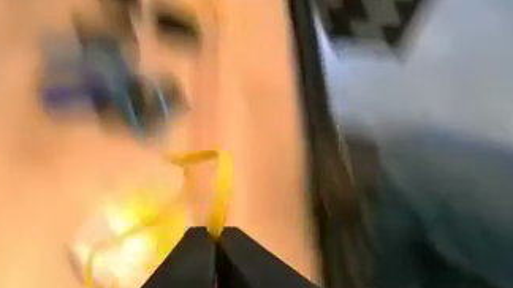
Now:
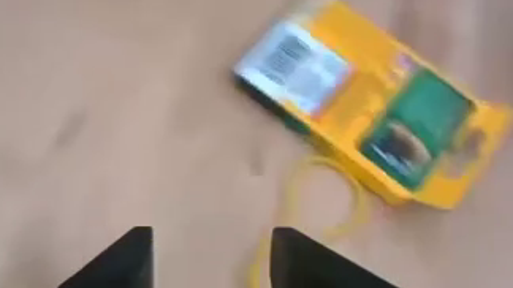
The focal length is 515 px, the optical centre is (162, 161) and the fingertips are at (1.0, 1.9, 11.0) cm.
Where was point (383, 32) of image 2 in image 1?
[175, 201]
